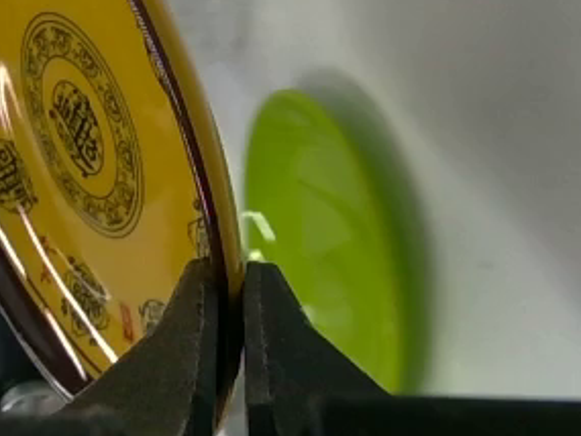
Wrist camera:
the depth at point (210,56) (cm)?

The camera is 40.3 cm from point (210,56).

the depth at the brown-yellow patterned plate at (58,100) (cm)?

The camera is 18.8 cm from the brown-yellow patterned plate at (58,100).

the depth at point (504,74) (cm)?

The camera is 22.6 cm from point (504,74).

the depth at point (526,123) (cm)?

The camera is 22.0 cm from point (526,123).

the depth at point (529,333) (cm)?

The camera is 23.6 cm from point (529,333).

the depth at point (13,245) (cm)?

The camera is 22.5 cm from point (13,245).

